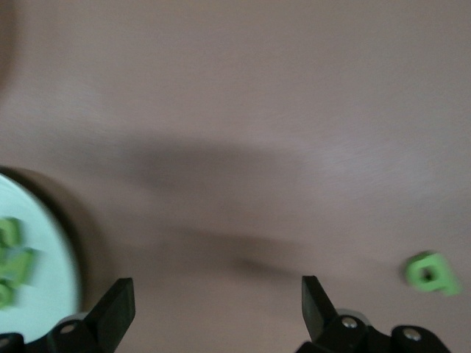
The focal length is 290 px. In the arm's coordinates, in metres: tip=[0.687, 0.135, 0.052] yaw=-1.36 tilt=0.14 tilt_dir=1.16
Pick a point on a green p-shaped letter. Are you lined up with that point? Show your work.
Green p-shaped letter: at (429, 272)
Going straight down, the gripper lands at: (230, 252)
Offset right in the image ~ 0.144 m
Offset up in the image ~ -0.011 m
Image right, in the arm's axes = (cos(yaw), sin(yaw)) = (cos(-1.36), sin(-1.36)) = (0.209, -0.978)
Image up, in the arm's axes = (-sin(yaw), cos(yaw)) = (0.978, 0.209)
Move = offset right * image right + offset up * image up = 0.144 * (0.209, -0.978) + (-0.011) * (0.978, 0.209) = (0.019, -0.143) m
Goal = tip + move = (0.687, 0.135) + (0.019, -0.143) = (0.706, -0.008) m
Distance to move = sqrt(0.019**2 + (-0.143)**2) = 0.144 m
Lined up (within 0.02 m)? 0.144 >= 0.02, so no
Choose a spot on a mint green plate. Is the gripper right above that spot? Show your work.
Mint green plate: at (40, 277)
Going straight down, the gripper lands at: (230, 252)
Offset right in the image ~ -0.154 m
Offset up in the image ~ -0.021 m
Image right, in the arm's axes = (cos(yaw), sin(yaw)) = (cos(-1.36), sin(-1.36)) = (0.209, -0.978)
Image up, in the arm's axes = (-sin(yaw), cos(yaw)) = (0.978, 0.209)
Move = offset right * image right + offset up * image up = -0.154 * (0.209, -0.978) + (-0.021) * (0.978, 0.209) = (-0.053, 0.146) m
Goal = tip + move = (0.687, 0.135) + (-0.053, 0.146) = (0.634, 0.281) m
Distance to move = sqrt((-0.053)**2 + 0.146**2) = 0.155 m
Lined up (within 0.02 m)? 0.155 >= 0.02, so no
